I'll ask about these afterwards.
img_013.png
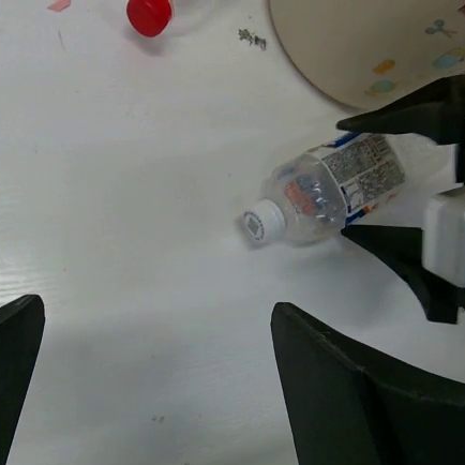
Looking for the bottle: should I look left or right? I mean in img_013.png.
Right
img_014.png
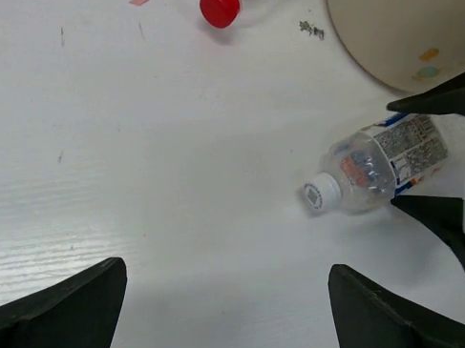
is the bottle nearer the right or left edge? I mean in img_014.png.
Right
